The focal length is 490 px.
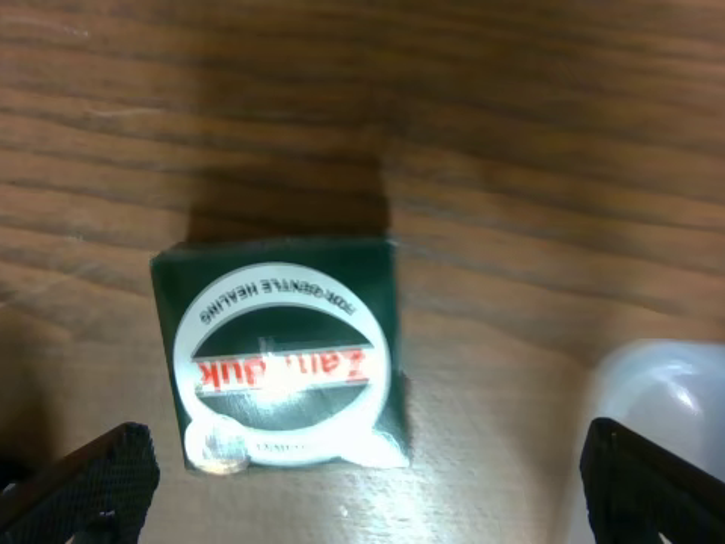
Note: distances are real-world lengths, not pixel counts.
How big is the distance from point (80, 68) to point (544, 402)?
0.566ft

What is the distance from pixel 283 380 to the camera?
0.420 ft

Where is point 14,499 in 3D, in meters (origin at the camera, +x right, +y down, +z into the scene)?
(-0.046, 0.030, 0.064)

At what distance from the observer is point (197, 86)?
0.139 metres

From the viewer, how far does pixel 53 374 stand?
0.155 meters

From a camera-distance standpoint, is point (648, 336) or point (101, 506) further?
point (648, 336)

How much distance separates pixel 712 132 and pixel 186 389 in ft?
0.541

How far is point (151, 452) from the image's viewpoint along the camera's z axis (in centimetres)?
9.7

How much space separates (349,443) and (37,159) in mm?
123

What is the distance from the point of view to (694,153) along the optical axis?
144 mm

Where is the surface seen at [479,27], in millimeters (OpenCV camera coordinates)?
(33, -68, 137)

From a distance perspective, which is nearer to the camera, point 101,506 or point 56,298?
point 101,506

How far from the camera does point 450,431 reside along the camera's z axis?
0.160 metres

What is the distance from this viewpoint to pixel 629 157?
14.4 centimetres

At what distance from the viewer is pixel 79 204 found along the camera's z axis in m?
0.145

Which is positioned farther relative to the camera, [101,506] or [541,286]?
[541,286]

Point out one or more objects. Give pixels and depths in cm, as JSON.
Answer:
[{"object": "small green box", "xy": [281, 355], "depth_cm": 12.7}]

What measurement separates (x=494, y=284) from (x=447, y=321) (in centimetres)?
1.8
